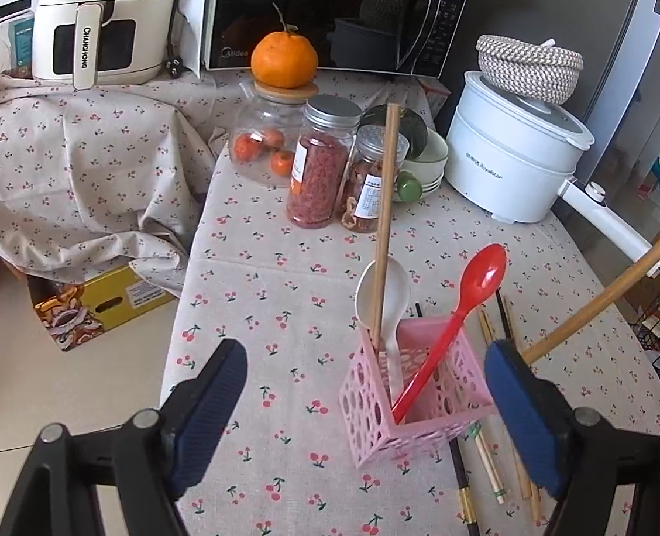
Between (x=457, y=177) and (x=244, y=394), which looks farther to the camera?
(x=457, y=177)

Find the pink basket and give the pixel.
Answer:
(415, 397)

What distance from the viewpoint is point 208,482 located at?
0.707ft

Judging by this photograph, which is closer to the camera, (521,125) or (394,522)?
(394,522)

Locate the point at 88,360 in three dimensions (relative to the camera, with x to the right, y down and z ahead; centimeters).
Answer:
(-45.5, 17.5, 54.7)

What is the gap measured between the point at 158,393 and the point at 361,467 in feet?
1.489

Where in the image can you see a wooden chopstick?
(383, 222)

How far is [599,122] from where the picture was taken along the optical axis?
0.500m

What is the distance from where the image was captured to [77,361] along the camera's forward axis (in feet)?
1.763

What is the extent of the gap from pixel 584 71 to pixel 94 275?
0.975 meters

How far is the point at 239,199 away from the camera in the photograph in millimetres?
435

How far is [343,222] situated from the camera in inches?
17.11

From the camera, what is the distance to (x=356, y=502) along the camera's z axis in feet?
0.734

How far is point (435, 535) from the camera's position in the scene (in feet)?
0.681

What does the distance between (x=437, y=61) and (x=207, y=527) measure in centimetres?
75.1

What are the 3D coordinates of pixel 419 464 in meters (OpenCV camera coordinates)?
(0.067, 0.159, 0.251)

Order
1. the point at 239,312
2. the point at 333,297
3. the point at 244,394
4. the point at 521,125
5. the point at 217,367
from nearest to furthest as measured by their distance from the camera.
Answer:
the point at 217,367 < the point at 244,394 < the point at 239,312 < the point at 333,297 < the point at 521,125

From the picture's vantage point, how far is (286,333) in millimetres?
320

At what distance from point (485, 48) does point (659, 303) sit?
23.38 inches
